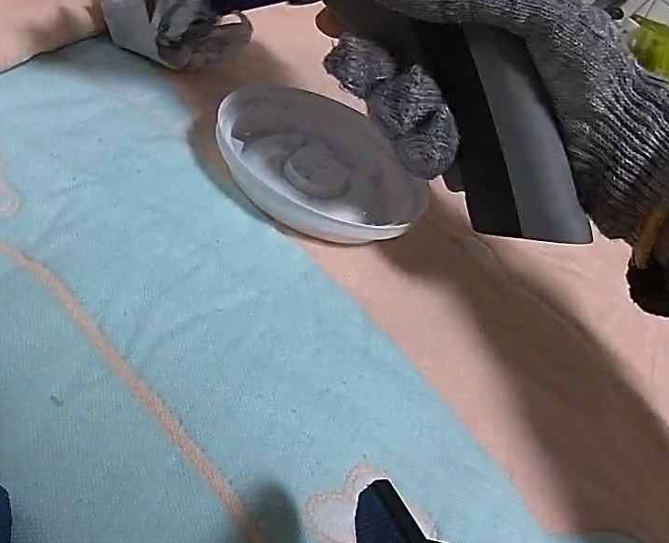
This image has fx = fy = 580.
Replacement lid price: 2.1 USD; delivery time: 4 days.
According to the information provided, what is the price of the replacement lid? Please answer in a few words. 2.1 USD
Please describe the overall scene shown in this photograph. The photograph looks down on a soft fabric surface patterned in light blue and pink. A round, translucent white object resembling a shallow dish or lid rests on the fabric, and a hand in a knitted glove holds a dark device at the upper right. Dark gripper parts are visible along the lower edge, and a crumpled grey and white item lies near the top left.
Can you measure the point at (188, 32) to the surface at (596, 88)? 18.8cm
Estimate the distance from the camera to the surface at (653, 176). 16.4cm
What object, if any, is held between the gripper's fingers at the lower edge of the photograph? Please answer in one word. Nothing
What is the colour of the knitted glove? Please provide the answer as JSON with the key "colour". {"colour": "grey"}
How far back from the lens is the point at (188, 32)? 26.0cm
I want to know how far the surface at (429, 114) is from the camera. 18.8cm
